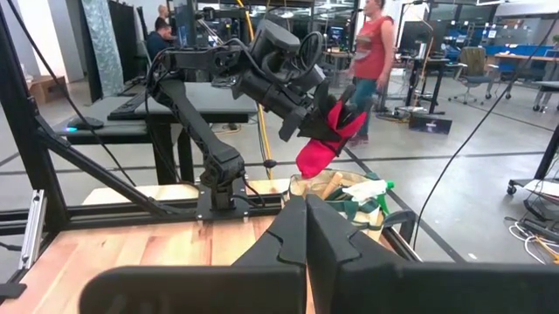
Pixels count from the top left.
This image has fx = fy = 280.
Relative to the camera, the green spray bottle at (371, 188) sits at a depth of fifty-three centimetres.
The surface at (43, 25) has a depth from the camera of four hundred sixty-four centimetres.
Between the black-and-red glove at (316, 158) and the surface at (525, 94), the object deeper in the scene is the surface at (525, 94).
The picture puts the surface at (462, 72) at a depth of five hundred seventy-eight centimetres.
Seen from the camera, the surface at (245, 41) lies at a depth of one hundred forty centimetres.
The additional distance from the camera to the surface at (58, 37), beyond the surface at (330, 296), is four hundred seventy-one centimetres.
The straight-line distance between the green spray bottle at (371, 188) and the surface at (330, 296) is forty-nine centimetres.
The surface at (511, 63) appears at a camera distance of five hundred seventy-six centimetres.
